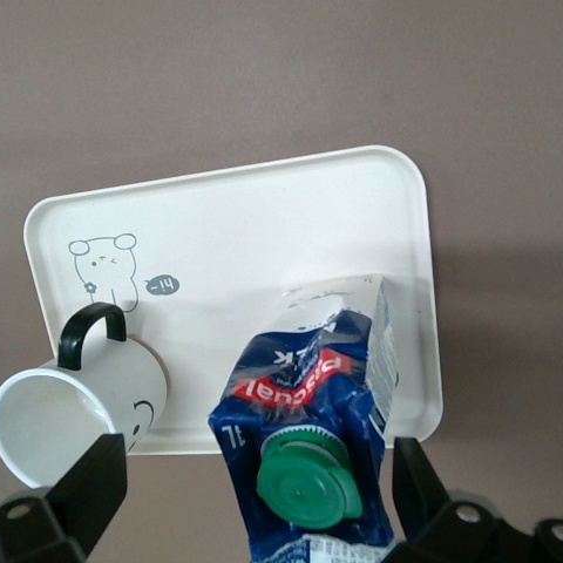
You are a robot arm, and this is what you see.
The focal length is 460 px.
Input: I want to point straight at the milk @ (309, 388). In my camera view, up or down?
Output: up
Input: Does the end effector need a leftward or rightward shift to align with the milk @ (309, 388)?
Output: right
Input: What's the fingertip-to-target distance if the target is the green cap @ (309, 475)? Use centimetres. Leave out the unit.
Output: 2.6
